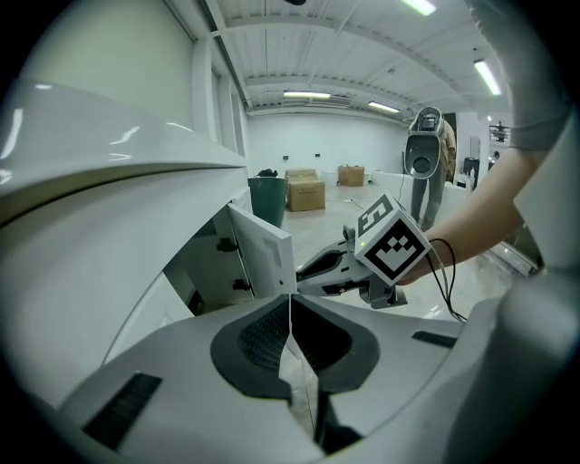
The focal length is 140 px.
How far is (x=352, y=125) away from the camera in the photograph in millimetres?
4039

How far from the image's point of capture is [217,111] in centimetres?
162.0

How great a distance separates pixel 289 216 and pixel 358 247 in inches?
79.88

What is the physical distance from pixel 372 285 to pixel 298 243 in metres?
1.283

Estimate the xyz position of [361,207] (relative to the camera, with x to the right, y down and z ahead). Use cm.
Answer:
(128.7, -41.9, 229.4)

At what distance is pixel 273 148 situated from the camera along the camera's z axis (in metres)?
4.161

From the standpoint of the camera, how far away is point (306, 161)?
4490 mm

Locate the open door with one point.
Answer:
(263, 249)

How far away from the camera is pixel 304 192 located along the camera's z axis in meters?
2.163

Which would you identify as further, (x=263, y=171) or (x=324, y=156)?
(x=324, y=156)

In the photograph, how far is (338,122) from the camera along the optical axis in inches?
156.60

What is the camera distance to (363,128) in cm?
410.1

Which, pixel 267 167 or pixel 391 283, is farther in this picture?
pixel 267 167

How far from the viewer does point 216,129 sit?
1646mm

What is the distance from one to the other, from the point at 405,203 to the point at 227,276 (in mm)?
4428

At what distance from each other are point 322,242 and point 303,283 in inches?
48.99

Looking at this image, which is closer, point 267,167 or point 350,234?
point 350,234

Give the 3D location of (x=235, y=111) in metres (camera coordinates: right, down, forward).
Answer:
(-1.205, -2.611, 2.334)
